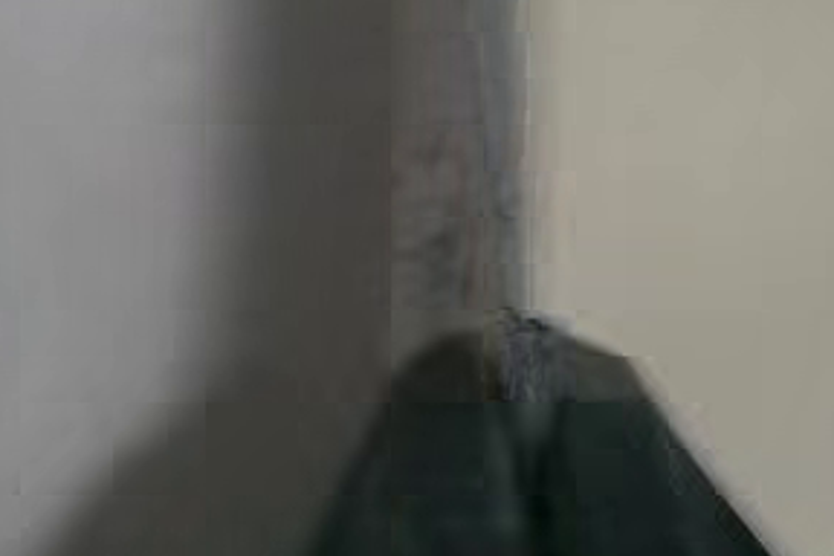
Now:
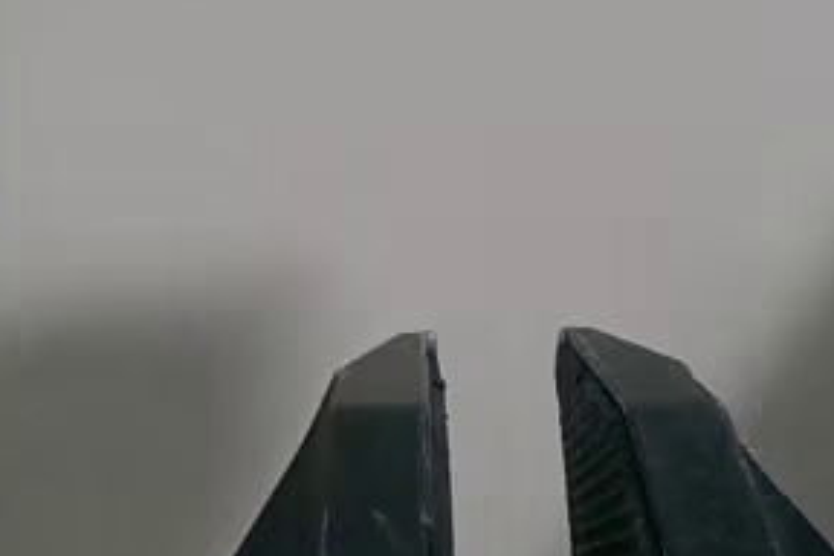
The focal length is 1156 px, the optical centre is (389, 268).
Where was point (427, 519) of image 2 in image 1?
on the gripper
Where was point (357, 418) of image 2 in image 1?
on the gripper
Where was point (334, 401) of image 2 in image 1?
on the gripper
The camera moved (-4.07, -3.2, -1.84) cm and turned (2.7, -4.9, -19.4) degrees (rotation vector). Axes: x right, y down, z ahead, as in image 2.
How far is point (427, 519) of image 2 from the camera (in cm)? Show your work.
Match in image 1: it moves with the camera, so can't triangulate
Depth by eye ≈ 6.9 cm
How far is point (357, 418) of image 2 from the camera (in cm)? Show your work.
Match in image 1: it moves with the camera, so can't triangulate
Depth by eye ≈ 7.8 cm
